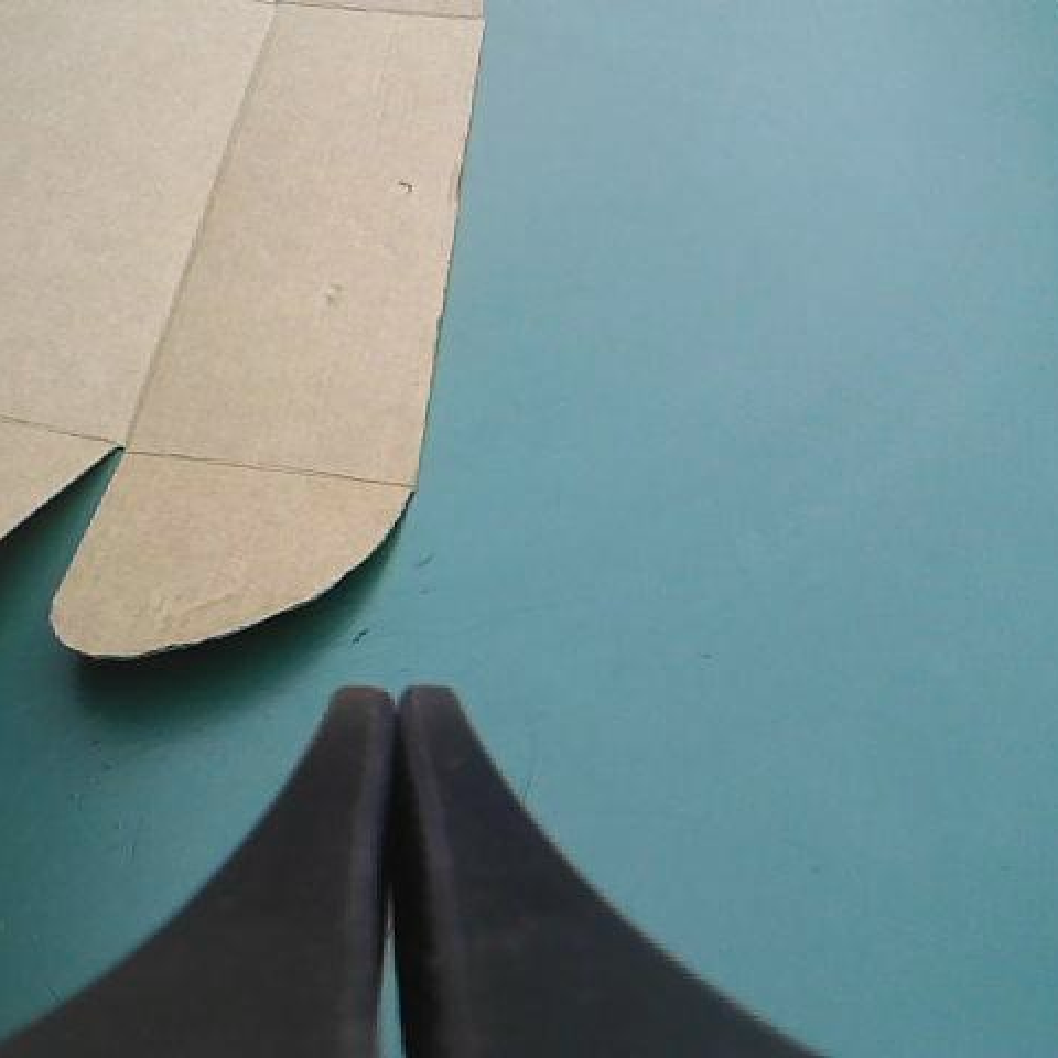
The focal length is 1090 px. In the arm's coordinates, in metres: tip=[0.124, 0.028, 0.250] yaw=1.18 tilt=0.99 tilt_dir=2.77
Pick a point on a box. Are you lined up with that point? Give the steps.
Box: pixel (12, 245)
Going straight down, the gripper lands at: (387, 1041)
Offset right in the image ≈ -0.149 m
Offset up in the image ≈ 0.273 m
Image right, in the arm's axes = (cos(yaw), sin(yaw)) = (cos(1.18), sin(1.18)) = (0.381, 0.925)
Image up, in the arm's axes = (-sin(yaw), cos(yaw)) = (-0.925, 0.381)
Move = offset right · image right + offset up · image up = -0.149 · (0.381, 0.925) + 0.273 · (-0.925, 0.381) = (-0.309, -0.034) m
Target = tip + move = (0.124, 0.028) + (-0.309, -0.034) = (-0.185, -0.006) m
Length of the move = √((-0.309)² + (-0.034)²) = 0.311 m
Lined up (within 0.02 m)? 0.311 ≥ 0.02, so no
